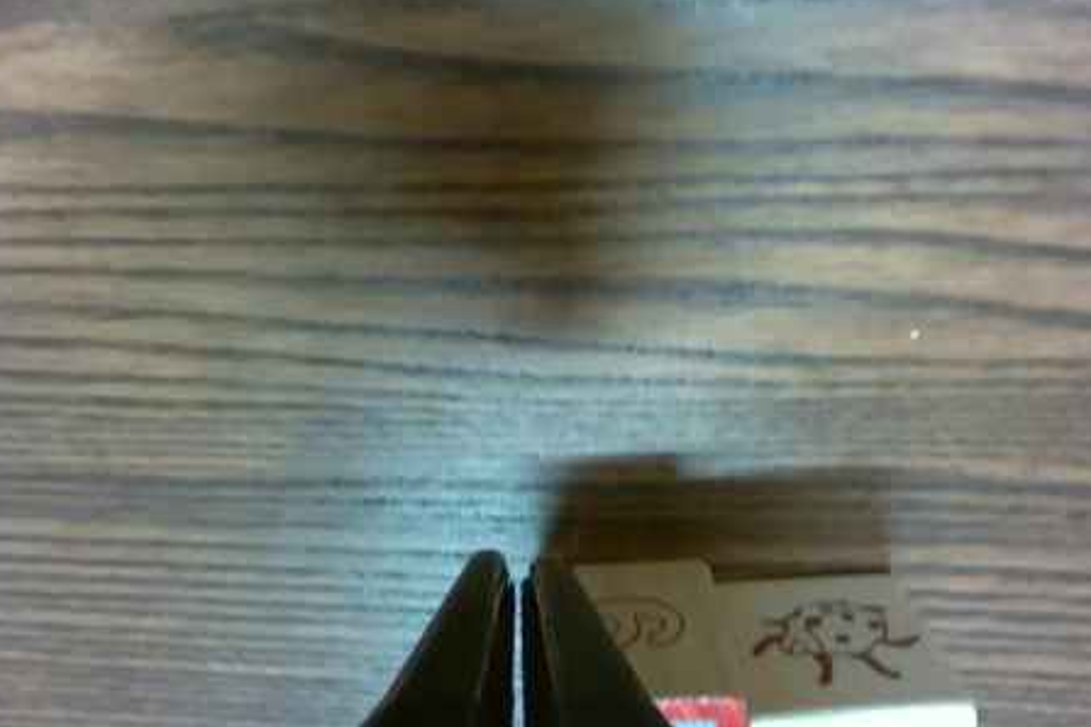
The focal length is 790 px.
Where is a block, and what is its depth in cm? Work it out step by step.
Position in the image: (848, 676)
Opposite edges: (735, 662), (948, 662)
Apparent size = 948 - 735 = 213 px
Real size: about 3.0 cm
Depth = focal length * real size / apparent size = 790 * 3.0 / 213 = 11.1 cm
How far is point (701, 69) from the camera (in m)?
0.11
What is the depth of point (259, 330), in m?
0.13
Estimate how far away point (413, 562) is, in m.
0.14
